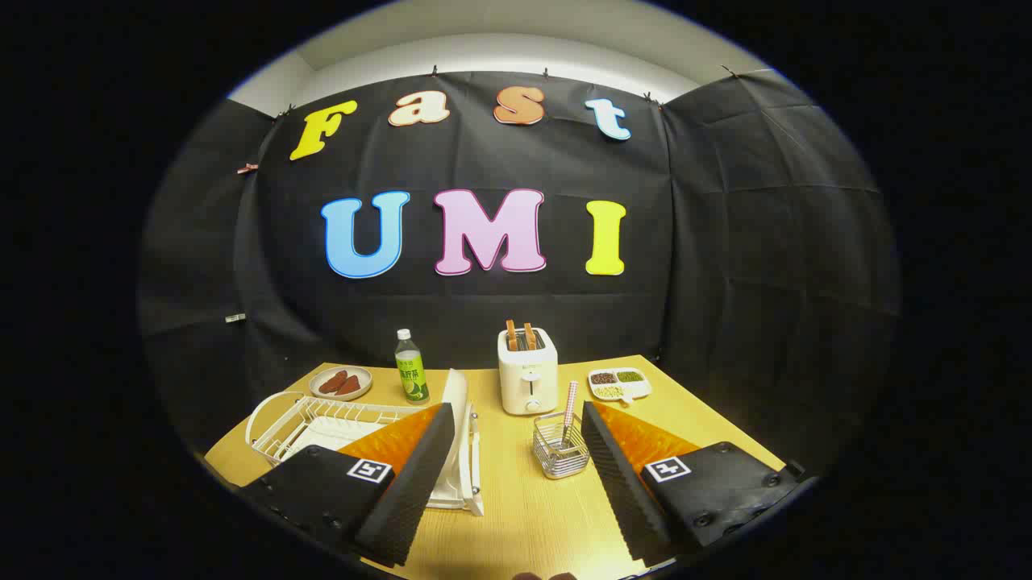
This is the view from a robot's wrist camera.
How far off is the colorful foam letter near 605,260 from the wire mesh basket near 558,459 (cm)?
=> Approximately 75.7 centimeters
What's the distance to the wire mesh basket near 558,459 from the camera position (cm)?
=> Approximately 31.6 centimeters
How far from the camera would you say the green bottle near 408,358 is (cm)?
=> Approximately 53.2 centimeters
